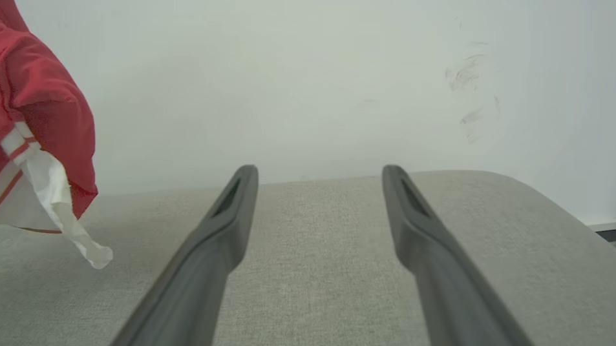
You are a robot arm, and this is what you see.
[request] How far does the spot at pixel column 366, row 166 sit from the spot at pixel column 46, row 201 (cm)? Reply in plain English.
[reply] The distance separating the spot at pixel column 46, row 201 and the spot at pixel column 366, row 166 is roughly 55.1 cm.
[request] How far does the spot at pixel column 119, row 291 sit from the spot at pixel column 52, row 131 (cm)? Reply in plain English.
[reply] The distance separating the spot at pixel column 52, row 131 and the spot at pixel column 119, row 291 is roughly 15.7 cm.
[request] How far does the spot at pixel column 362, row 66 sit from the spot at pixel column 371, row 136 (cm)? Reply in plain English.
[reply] The distance separating the spot at pixel column 371, row 136 and the spot at pixel column 362, row 66 is roughly 14.1 cm.
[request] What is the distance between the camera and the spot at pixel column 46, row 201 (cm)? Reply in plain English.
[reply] The camera is separated from the spot at pixel column 46, row 201 by 20.4 cm.
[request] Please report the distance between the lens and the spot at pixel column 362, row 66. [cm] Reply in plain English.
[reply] Seen from the camera, the spot at pixel column 362, row 66 lies at a depth of 57.9 cm.
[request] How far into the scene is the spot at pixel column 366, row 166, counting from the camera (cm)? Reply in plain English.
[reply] Relative to the camera, the spot at pixel column 366, row 166 sits at a depth of 66.9 cm.
